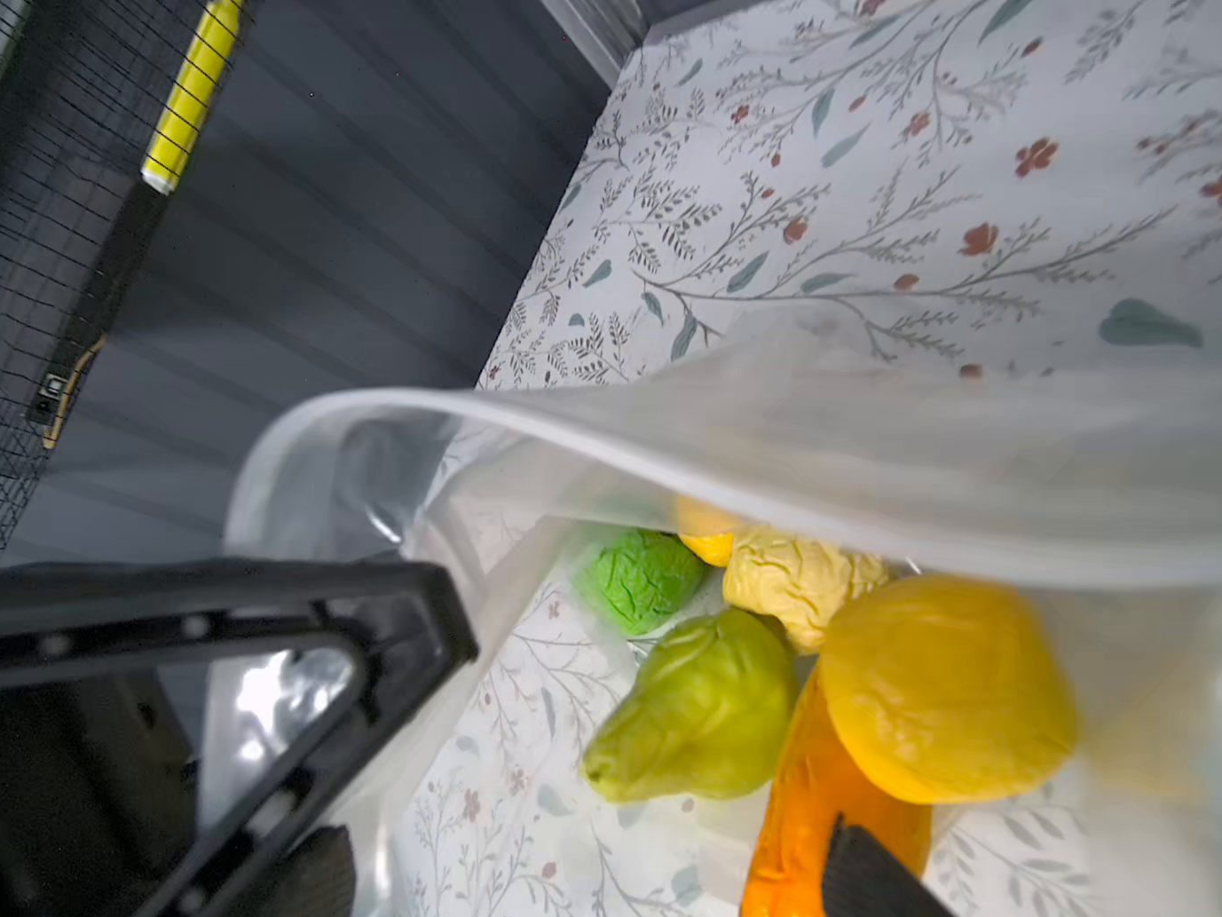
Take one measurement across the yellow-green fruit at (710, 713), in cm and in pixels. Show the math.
Real size ≈ 7.3 cm
Edge pixels: (656, 796), (768, 626)
Apparent size = sqrt((768 - 656)^2 + (796 - 626)^2) = 204 px
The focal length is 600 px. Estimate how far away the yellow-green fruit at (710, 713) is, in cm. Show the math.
Distance from the camera = focal length * real size / apparent size = 600 * 7.3 / 204 = 21.5 cm
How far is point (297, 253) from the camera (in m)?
0.50
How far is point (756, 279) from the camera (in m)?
0.37
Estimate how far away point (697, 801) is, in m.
0.29
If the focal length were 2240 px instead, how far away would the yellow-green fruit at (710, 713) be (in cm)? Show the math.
Distance from the camera = focal length * real size / apparent size = 2240 * 7.3 / 204 = 80.2 cm
